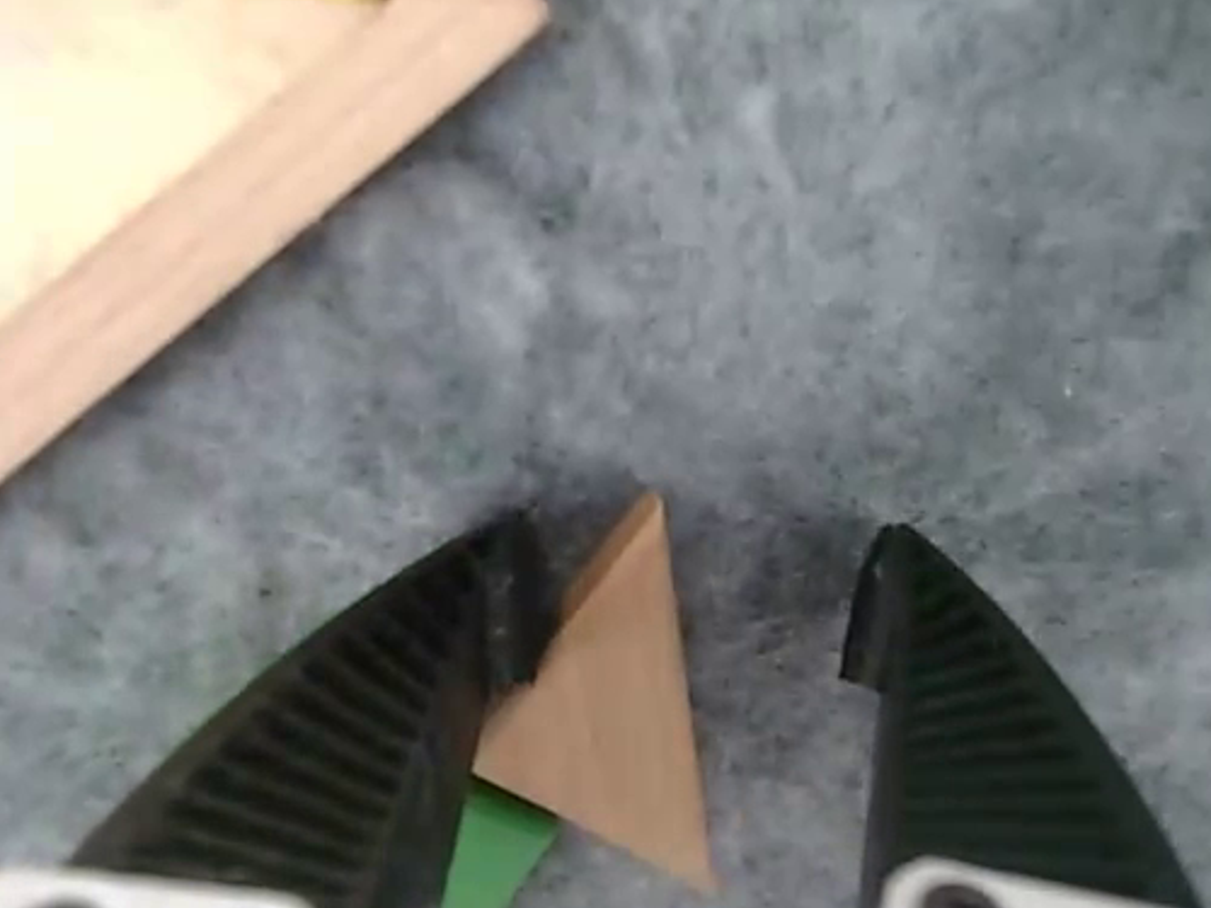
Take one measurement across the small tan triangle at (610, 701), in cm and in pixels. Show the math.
Physical size: about 2.2 cm
Endpoints: (490, 719), (687, 691)
Size in the image = sqrt((687 - 490)^2 + (719 - 691)^2) = 199 px
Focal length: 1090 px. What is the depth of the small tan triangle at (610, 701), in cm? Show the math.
Distance = focal length * physical size / size in the image = 1090 * 2.2 / 199 = 12.1 cm
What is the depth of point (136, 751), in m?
0.121
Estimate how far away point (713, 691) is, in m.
0.128
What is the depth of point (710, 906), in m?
0.136
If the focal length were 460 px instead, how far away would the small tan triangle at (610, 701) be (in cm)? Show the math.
Distance = focal length * physical size / size in the image = 460 * 2.2 / 199 = 5.1 cm
